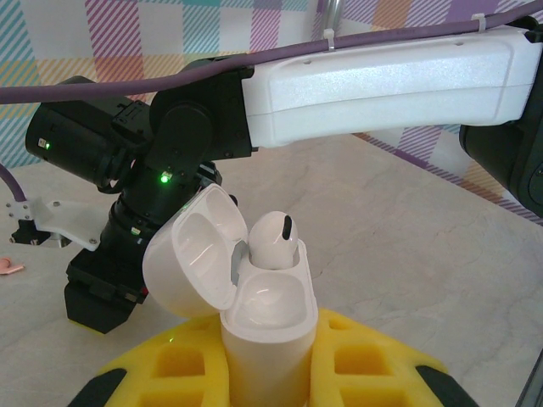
(1) depth from camera for the surface at (345, 209)
Solution: 22.8 inches.
(2) Tell me which of the surface at (447, 50) and the surface at (19, 136) sits nearer to the lens.
Solution: The surface at (447, 50).
(3) How far away from the viewer does the surface at (245, 347) sit?
Solution: 2.5 inches.
(4) In terms of distance to the camera, which is greater: the surface at (464, 341) or the surface at (243, 210)?
Solution: The surface at (243, 210).
(5) Q: distance between the surface at (243, 210) and the surface at (19, 136)?
Solution: 15.7 inches.
(6) How far into the scene is the surface at (373, 197), counting from the camera?
Solution: 24.6 inches.
(7) What's the length of the vector from the surface at (464, 341) to the surface at (345, 209)?
Solution: 10.3 inches.
